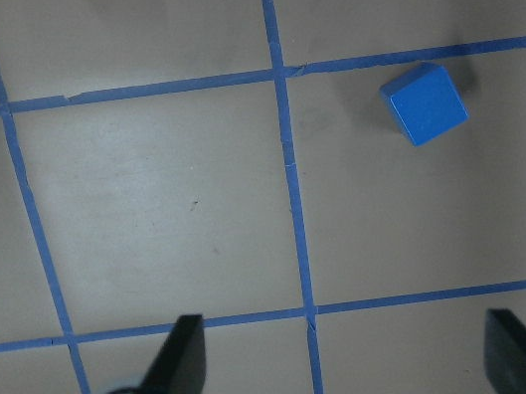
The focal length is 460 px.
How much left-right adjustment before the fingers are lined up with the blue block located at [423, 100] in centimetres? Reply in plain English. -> To be in line with the blue block located at [423, 100], the fingertips should slide 7.8 cm right.
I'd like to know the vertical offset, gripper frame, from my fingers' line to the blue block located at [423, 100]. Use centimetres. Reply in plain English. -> The up/down offset of the blue block located at [423, 100] from the tool axis, in the gripper's frame, is 7.7 cm up.
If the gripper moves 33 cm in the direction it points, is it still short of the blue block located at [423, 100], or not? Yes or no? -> No.
